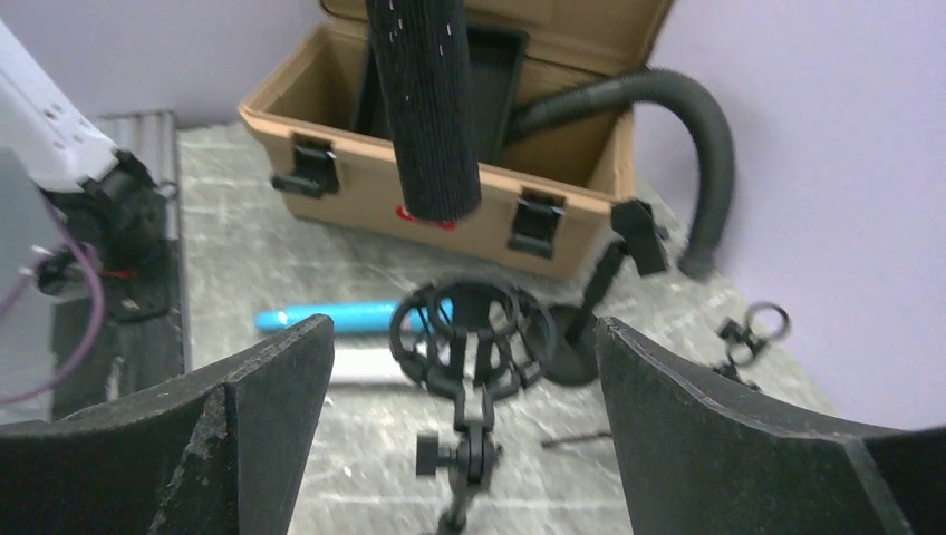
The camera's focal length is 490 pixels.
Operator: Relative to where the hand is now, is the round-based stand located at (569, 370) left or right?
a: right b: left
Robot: a
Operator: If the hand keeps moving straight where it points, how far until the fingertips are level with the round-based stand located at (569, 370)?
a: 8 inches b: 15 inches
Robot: a
